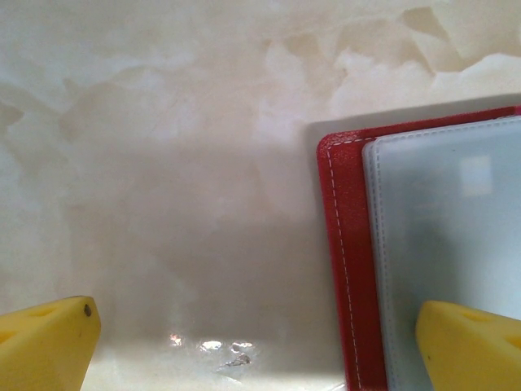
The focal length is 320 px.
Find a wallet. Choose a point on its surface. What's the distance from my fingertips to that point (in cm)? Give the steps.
Where the fingertips would meet: at (257, 315), depth ≈ 9.4 cm
Wallet: at (393, 258), depth ≈ 9.5 cm
Forward = object depth − fingertip depth = 9.5 − 9.4 = 0.1 cm
Right of the fingertips ≈ 4.0 cm
Down from the fingertips ≈ -1.6 cm
Straight-line distance = √(forward² + right² + down²) = √(0.1² + 4.0² + (-1.6)²) = 4.3 cm
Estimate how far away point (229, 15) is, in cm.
9.7
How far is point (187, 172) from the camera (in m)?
0.10
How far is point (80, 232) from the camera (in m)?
0.10
